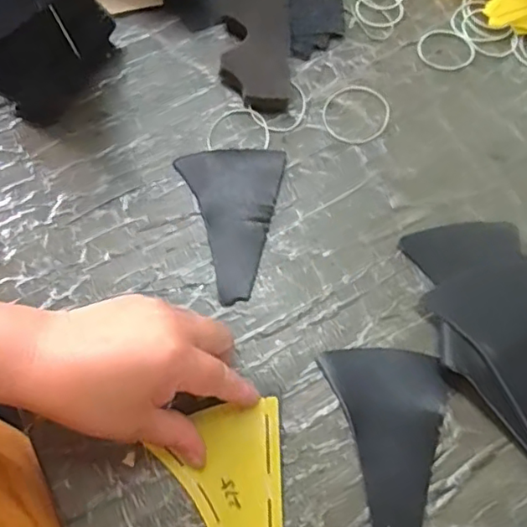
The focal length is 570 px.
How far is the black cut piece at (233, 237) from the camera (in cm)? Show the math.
Endpoints: (229, 149), (229, 307)
Actual size ≈ 12.0 cm
Size in the image = 307 − 149 = 158 px
Depth = focal length × actual size ÷ size in the image = 570 × 12.0 ÷ 158 = 43.3 cm
